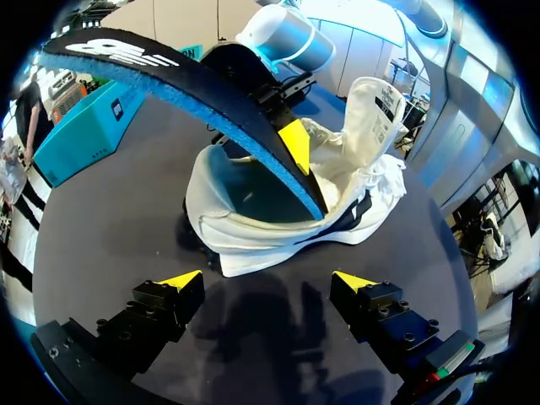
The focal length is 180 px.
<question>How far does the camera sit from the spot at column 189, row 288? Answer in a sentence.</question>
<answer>The picture puts the spot at column 189, row 288 at a depth of 8.6 cm.</answer>
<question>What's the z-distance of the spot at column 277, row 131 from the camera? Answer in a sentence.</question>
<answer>The spot at column 277, row 131 is at a depth of 13.3 cm.</answer>
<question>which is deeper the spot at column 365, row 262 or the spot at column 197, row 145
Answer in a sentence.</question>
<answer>Comparing the spot at column 197, row 145 and the spot at column 365, row 262, the more distant object is the spot at column 197, row 145.</answer>
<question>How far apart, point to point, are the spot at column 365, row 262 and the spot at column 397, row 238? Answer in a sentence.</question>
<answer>The actual distance between the spot at column 365, row 262 and the spot at column 397, row 238 is close to 7.5 cm.</answer>
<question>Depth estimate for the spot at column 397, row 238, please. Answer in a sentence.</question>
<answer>The estimated depth of the spot at column 397, row 238 from the camera is 20.8 cm.</answer>
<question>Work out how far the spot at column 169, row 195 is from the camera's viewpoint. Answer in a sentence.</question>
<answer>From the viewpoint of this photo, the spot at column 169, row 195 is 22.8 cm away.</answer>
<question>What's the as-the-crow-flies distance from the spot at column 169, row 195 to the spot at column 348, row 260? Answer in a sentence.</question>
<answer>Measured in 3D, the distance from the spot at column 169, row 195 to the spot at column 348, row 260 is 25.5 cm.</answer>
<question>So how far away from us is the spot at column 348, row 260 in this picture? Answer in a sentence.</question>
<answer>The picture puts the spot at column 348, row 260 at a depth of 19.1 cm.</answer>
